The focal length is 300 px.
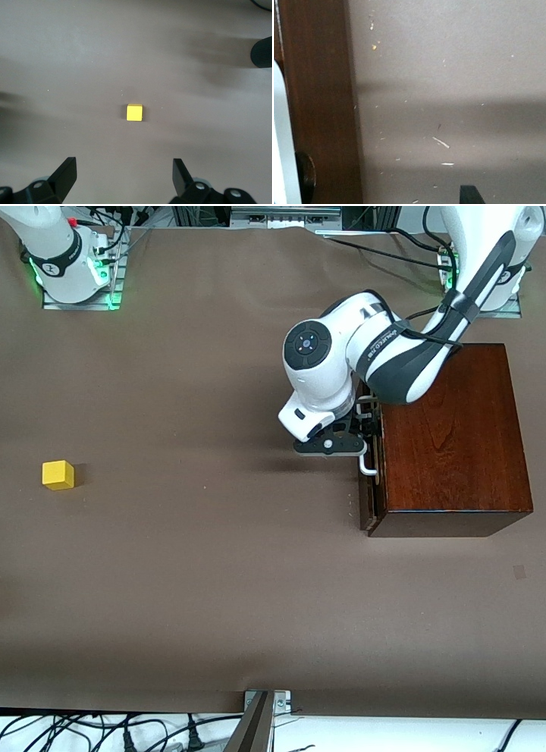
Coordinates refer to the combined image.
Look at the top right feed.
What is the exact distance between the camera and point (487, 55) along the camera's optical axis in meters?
0.253

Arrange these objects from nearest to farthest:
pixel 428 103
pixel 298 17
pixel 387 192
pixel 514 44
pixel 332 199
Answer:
pixel 298 17
pixel 332 199
pixel 514 44
pixel 428 103
pixel 387 192

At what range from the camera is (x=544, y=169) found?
10.37 inches

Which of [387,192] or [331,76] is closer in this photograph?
[331,76]

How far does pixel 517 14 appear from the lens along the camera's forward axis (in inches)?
9.58

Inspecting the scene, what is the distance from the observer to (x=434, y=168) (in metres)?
0.279

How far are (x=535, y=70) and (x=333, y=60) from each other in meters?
0.163

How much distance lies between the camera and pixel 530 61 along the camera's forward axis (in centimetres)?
24.9

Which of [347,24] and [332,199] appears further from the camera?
[347,24]

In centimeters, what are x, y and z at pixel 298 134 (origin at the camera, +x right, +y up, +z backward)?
(-6.5, -1.9, -17.0)

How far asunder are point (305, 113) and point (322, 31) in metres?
0.066

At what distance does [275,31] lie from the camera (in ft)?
0.519

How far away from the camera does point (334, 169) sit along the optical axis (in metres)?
0.217

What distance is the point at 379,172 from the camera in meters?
0.289

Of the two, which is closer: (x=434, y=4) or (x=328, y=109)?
(x=328, y=109)

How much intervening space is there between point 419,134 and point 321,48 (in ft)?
0.394

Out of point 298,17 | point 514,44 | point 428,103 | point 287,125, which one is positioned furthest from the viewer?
point 428,103

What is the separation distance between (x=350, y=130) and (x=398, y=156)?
56mm

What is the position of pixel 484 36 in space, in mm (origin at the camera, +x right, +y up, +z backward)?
(62, 55, -251)

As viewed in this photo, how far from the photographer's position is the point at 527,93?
0.254 m

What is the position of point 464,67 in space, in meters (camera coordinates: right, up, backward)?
(0.046, 0.030, -0.258)

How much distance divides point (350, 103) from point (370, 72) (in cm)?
3.6

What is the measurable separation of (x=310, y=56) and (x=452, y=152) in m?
0.153
